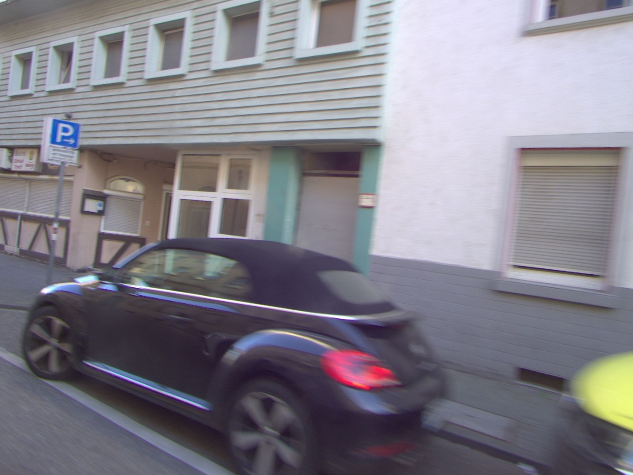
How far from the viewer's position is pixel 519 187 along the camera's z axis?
4.97 m

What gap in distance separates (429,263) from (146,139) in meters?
6.35

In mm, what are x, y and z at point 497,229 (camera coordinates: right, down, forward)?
(2349, -95, 4932)

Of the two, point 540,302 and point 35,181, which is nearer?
point 540,302

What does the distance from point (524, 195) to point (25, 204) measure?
41.2 feet

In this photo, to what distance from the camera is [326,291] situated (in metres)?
2.77

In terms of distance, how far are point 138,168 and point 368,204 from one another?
714 cm

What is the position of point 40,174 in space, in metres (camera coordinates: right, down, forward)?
(-7.32, -1.61, 10.97)

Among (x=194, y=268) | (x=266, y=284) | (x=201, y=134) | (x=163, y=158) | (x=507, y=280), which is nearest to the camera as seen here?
(x=266, y=284)

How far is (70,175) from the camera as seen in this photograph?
10304mm

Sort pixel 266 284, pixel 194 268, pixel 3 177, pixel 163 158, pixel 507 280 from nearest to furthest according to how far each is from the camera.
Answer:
pixel 266 284 → pixel 194 268 → pixel 507 280 → pixel 163 158 → pixel 3 177

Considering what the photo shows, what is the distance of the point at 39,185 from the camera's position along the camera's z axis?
1118 centimetres

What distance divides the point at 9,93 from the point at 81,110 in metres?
3.33

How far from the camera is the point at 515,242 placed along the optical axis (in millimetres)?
4966

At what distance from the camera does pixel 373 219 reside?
5.87m

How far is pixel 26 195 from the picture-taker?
11.4 metres

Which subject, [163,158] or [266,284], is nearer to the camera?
[266,284]

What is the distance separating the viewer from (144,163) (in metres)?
10.5

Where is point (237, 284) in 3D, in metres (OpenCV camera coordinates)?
(-0.60, 0.35, 3.02)

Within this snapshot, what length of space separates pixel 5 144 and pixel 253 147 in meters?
8.59

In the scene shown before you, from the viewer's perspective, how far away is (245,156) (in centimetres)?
767

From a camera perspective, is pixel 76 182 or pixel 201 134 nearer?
pixel 201 134

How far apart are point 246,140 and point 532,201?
15.3 ft
